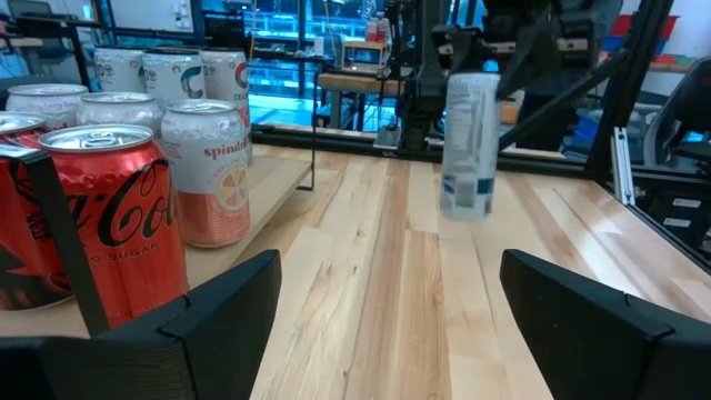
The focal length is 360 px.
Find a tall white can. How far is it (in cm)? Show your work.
Position in the image: (472, 105)
Edge pixels: (445, 144), (498, 148)
Size in pixels = sqrt((498 - 445)**2 + (148 - 144)**2) = 53 px
Real size ~ 5.2 cm
Depth = focal length * real size / size in pixels = 360 * 5.2 / 53 = 35.3 cm
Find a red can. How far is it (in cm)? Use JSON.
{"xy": [33, 278], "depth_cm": 22.6}
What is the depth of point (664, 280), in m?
0.418
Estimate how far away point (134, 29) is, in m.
3.926
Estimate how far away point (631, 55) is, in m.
0.658
